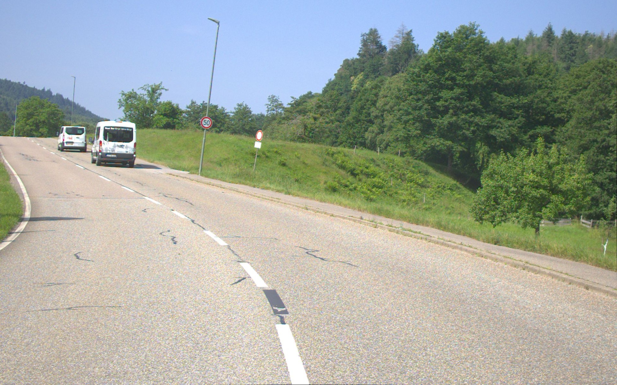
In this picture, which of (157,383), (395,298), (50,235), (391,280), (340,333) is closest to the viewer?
(157,383)

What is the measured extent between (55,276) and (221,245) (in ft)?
16.5

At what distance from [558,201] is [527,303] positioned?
126 ft

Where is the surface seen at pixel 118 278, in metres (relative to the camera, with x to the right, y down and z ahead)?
(-2.46, 1.17, 14.44)

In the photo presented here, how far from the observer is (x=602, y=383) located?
26.0 ft

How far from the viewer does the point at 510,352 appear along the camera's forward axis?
9231mm

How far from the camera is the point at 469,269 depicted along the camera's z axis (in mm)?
15957

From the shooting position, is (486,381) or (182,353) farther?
(182,353)

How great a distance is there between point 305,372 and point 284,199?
2541 cm

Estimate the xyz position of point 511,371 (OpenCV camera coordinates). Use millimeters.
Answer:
(1559, 1381, 8360)

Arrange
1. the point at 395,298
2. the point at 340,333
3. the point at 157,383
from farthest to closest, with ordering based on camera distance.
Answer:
the point at 395,298
the point at 340,333
the point at 157,383

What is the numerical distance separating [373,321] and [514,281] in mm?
4201

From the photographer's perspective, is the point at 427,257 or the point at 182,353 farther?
the point at 427,257

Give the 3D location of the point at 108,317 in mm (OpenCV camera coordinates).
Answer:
(-1965, 1277, 10950)

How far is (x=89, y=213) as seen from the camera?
86.2ft

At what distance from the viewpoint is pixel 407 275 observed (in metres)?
15.1

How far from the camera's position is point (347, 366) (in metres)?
8.50

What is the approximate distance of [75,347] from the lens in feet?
30.2

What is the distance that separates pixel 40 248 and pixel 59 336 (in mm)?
8841

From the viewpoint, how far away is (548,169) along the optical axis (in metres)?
48.6

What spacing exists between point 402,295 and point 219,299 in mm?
2182

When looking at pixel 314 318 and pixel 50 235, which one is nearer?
pixel 314 318

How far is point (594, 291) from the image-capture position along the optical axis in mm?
13418
